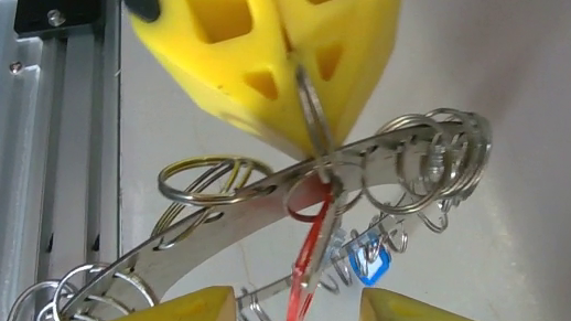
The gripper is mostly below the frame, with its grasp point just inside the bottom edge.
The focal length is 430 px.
The blue tag: how far in front of the fingers, along the direction the hand points, in inches? A rough figure will do.

about 5 inches

Left or right: which way must the jaws travel to line up with the blue tag?

right

